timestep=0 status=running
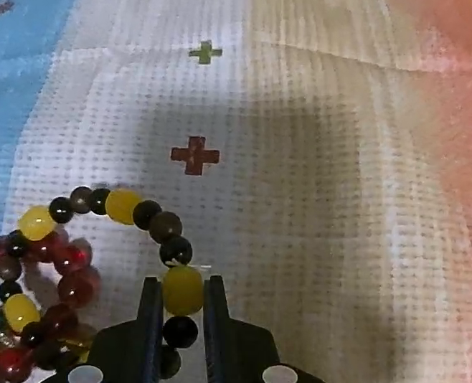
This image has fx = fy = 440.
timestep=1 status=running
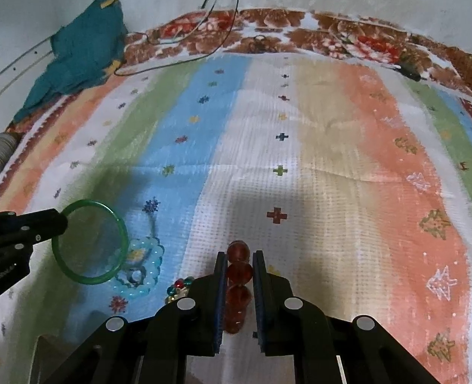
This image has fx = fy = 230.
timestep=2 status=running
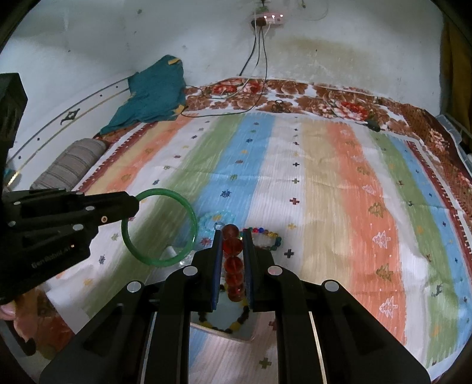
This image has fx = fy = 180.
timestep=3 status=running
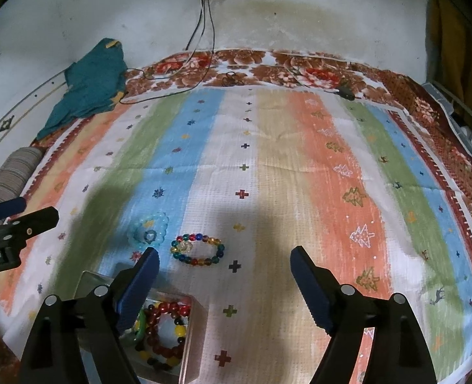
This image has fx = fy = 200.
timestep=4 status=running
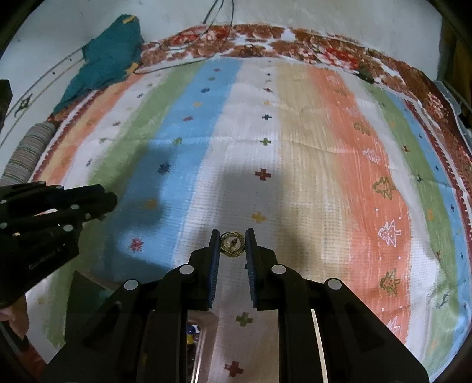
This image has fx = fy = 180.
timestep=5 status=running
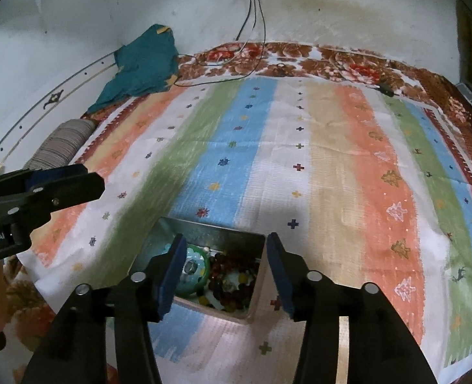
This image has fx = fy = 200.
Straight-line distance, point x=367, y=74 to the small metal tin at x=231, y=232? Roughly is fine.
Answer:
about 84 centimeters
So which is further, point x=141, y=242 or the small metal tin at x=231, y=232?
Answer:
point x=141, y=242
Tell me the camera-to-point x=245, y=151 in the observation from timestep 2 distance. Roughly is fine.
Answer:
about 50 centimeters
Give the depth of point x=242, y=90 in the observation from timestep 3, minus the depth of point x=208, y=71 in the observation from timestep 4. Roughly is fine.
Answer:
18 centimeters
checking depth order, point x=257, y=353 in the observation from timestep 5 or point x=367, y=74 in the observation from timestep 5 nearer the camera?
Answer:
point x=257, y=353 in the observation from timestep 5
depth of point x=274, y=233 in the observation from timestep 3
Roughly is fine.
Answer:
about 26 centimeters
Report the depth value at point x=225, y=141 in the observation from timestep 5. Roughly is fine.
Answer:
about 43 centimeters
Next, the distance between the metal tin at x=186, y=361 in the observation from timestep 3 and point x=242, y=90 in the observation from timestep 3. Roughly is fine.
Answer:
about 68 centimeters
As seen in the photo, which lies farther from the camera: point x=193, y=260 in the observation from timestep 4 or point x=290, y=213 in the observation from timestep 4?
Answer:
point x=290, y=213 in the observation from timestep 4
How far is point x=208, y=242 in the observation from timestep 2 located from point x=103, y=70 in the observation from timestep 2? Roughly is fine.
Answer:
about 124 centimeters
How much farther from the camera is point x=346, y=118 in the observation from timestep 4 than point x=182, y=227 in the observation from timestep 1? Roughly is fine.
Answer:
6 centimeters
